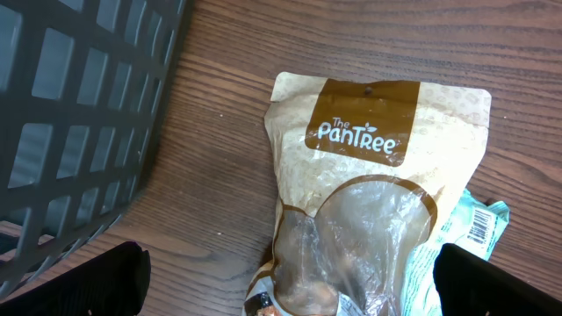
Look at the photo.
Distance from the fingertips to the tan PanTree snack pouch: 5.0 inches.
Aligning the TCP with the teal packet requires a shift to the right.
